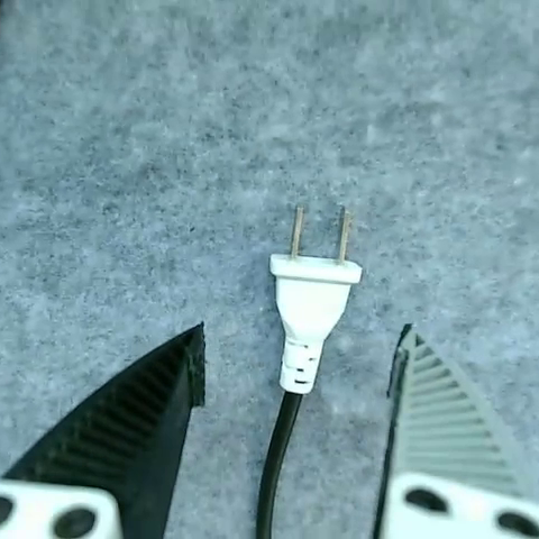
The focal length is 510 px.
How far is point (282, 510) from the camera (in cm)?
16.8
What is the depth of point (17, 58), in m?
0.13
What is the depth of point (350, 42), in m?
0.13
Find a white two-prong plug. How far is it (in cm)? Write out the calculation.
Location: (313, 285)
Edges: (277, 302), (347, 296)
Size in pixels = √((347 - 277)² + (302 - 296)²) = 70 px
Physical size ≈ 1.9 cm
Distance = focal length × physical size / size in pixels = 510 × 1.9 / 70 = 13.8 cm
